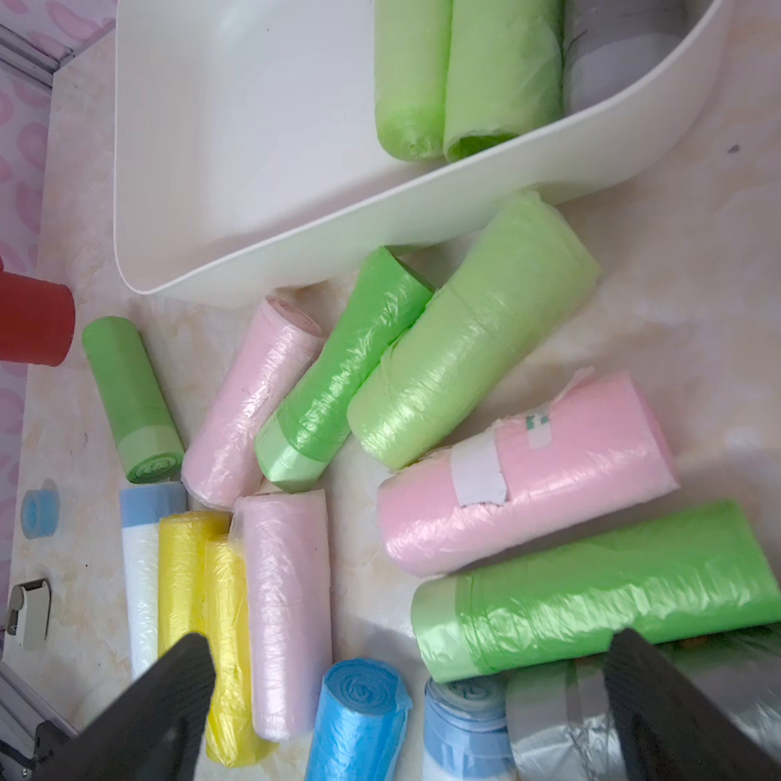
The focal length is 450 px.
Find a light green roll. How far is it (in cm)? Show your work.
Position in the image: (506, 35)
Edge pixels: (447, 80), (561, 81)
Size in the image = sqrt((561 - 447)**2 + (81 - 80)**2) = 114 px
Actual size ~ 5.2 cm
Distance from the camera = focal length * actual size / size in the image = 450 * 5.2 / 114 = 20.5 cm
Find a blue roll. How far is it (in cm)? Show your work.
Position in the image: (363, 705)
Edge pixels: (315, 726), (402, 742)
Size in the image = sqrt((402 - 315)**2 + (742 - 726)**2) = 88 px
Actual size ~ 4.8 cm
Distance from the camera = focal length * actual size / size in the image = 450 * 4.8 / 88 = 24.5 cm
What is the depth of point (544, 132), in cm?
15.9
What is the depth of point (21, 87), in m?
0.611
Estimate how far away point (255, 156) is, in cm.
35.7
